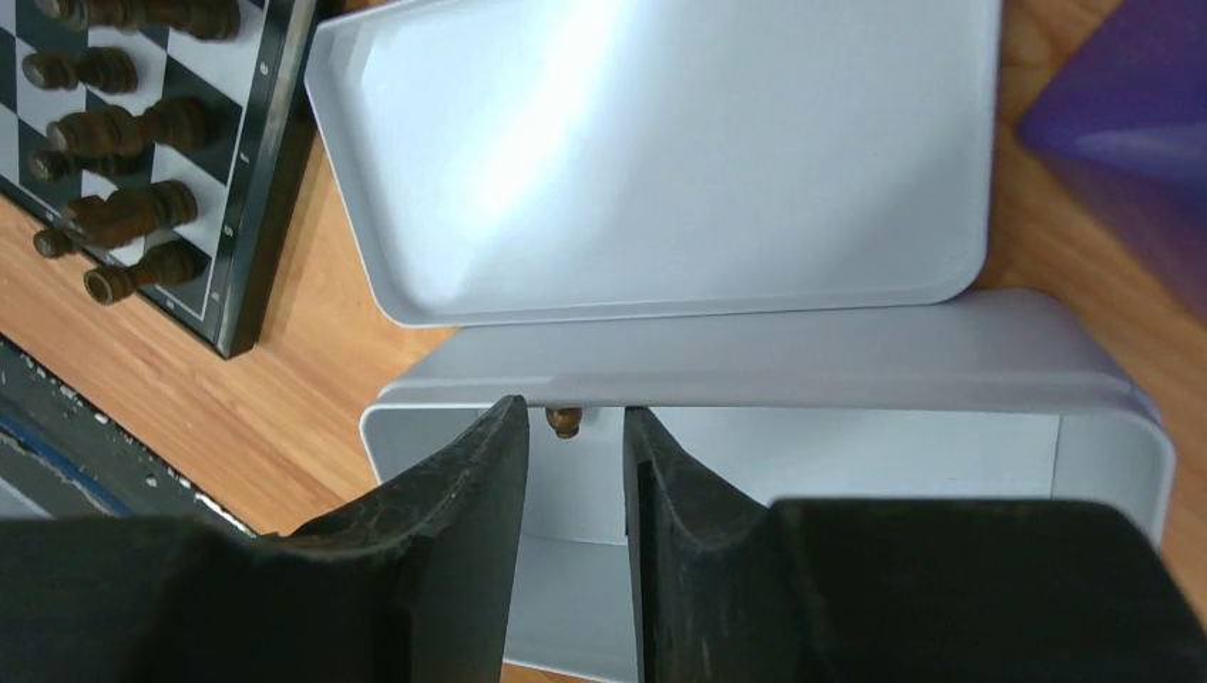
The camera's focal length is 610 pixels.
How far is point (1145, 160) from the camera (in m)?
0.106
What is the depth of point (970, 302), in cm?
16.2
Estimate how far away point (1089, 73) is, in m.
0.129
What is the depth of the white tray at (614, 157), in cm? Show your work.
Actual size ≈ 19.5 cm
Edges: (332, 162), (989, 162)
Size in pixels = 989 − 332 = 657 px
Distance from the camera = focal length × actual size ÷ size in pixels = 610 × 19.5 ÷ 657 = 18.1 cm
